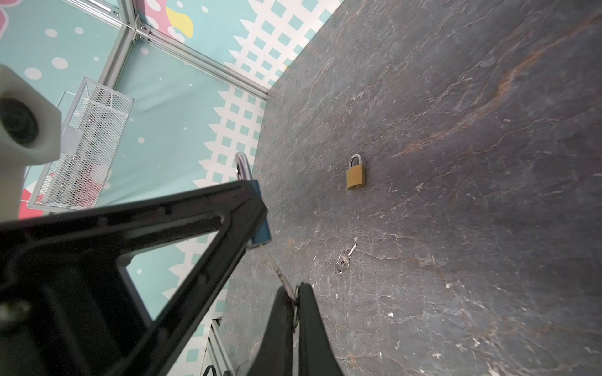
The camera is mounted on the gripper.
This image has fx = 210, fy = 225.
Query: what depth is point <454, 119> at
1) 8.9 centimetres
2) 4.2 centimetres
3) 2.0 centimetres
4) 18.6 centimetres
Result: 4)
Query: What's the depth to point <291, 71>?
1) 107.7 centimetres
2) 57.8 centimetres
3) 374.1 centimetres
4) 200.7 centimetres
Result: 2)
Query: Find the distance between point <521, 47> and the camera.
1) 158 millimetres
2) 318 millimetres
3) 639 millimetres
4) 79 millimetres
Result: 1)
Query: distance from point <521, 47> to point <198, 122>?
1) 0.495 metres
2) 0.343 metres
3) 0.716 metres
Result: 3)
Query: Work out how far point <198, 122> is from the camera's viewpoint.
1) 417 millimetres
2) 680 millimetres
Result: 2)
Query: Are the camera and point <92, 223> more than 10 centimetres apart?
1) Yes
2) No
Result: 2)
